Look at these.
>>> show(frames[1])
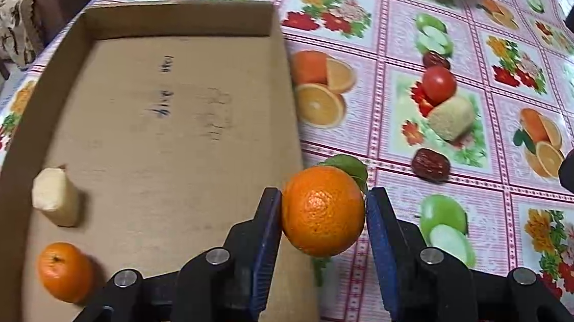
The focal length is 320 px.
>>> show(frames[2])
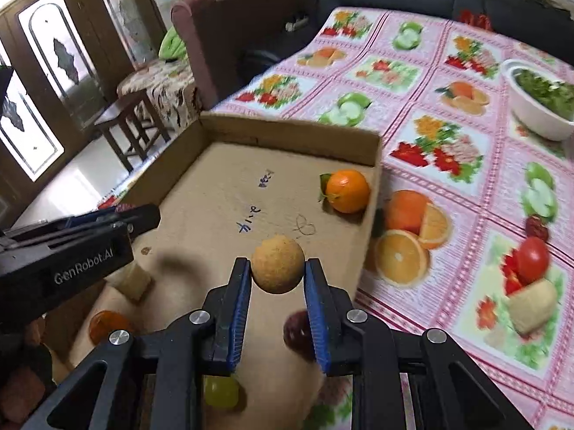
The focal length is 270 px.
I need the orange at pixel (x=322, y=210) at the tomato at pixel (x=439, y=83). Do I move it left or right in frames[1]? right
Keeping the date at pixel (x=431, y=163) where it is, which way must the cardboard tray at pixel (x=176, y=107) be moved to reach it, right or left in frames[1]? right
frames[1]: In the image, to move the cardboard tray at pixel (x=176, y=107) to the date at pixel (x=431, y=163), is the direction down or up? down
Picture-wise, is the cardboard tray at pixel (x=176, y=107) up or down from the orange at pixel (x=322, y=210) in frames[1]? up
